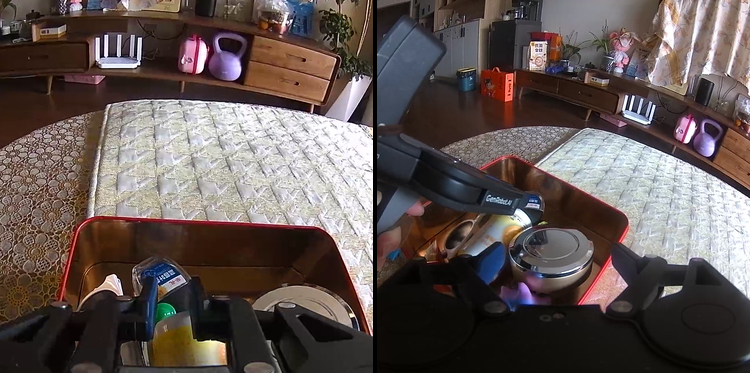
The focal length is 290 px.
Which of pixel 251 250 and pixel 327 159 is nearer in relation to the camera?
pixel 251 250

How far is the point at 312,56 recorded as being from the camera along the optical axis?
55.15 inches

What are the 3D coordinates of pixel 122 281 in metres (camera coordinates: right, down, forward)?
(-0.047, 0.069, 0.204)

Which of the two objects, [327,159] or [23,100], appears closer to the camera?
[327,159]

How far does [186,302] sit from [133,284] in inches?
1.55

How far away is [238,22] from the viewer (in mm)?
1502

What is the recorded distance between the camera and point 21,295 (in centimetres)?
19.6

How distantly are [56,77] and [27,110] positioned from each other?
408mm

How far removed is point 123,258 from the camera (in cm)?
21.1

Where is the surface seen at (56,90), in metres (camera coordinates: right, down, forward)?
(-0.771, -0.593, 1.589)

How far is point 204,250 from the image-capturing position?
0.21 m

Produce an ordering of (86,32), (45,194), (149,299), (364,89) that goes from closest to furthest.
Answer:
(149,299) → (45,194) → (86,32) → (364,89)

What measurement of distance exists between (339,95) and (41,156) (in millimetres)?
1717

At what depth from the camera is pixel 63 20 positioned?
53.12 inches

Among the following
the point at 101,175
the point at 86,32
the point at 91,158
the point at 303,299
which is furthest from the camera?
the point at 86,32

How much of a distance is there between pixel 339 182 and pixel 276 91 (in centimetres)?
131.1

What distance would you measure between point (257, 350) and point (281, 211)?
0.26 meters

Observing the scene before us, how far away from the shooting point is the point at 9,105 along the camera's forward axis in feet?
4.71

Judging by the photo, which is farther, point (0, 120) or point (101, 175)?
point (0, 120)

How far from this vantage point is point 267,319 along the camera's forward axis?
0.09 m

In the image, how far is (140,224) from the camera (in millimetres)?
190

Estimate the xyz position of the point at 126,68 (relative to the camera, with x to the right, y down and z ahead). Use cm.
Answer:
(-32.3, -66.2, 153.5)

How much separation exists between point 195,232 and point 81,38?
5.054 feet
